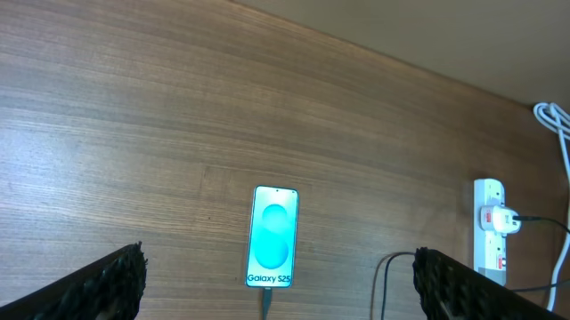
> Would the phone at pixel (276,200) remain out ahead of the end effector after it moves 0.59 m forward? Yes or no?
no
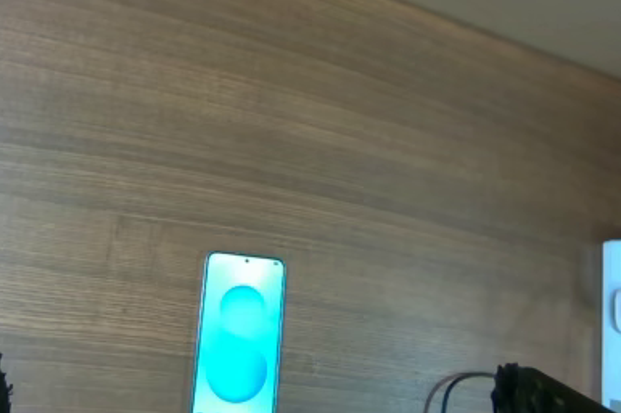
> Would the phone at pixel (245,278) remain out ahead of the end effector after it moves 0.7 m forward? Yes or no?
no
